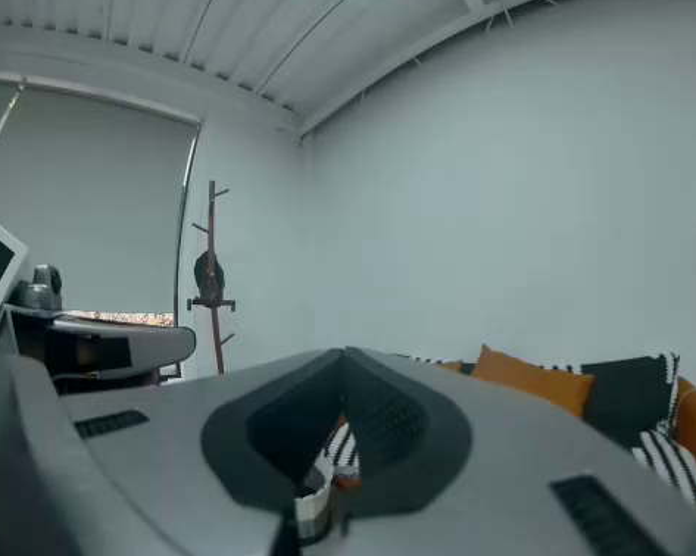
What's the range from the camera to pixel (x=240, y=175)?

That's 1.64 m.

What is the distance between the camera and pixel (x=423, y=352)?

It's about 1.26 m away.

the depth at pixel (x=199, y=277)?

1.06 m, roughly.

which is nearer, pixel (x=495, y=305) or pixel (x=318, y=63)

Pixel (x=495, y=305) is the nearer one.

Tell me the distance from the camera to pixel (x=308, y=111).

Somewhere near 1.87 m.

camera to pixel (x=467, y=162) distance pls

I'd estimate 1.05 m.

how far apart pixel (x=240, y=175) and pixel (x=495, y=305)

My estimate is 2.03 m.

